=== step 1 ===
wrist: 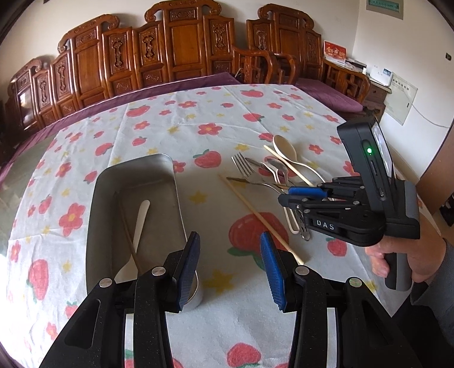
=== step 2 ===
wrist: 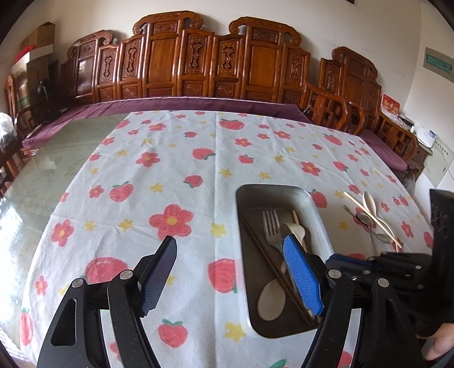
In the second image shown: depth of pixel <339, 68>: 40.7 inches
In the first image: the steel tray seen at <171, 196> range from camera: 10.7 inches
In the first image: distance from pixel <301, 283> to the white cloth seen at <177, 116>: 18.8 inches
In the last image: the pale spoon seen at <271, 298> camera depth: 7.2 inches
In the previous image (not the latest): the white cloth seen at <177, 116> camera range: 17.9 inches
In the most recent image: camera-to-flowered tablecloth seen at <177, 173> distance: 14.1 inches
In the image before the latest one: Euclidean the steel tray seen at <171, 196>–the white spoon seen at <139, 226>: 2.7 inches
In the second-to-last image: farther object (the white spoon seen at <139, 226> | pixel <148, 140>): pixel <148, 140>
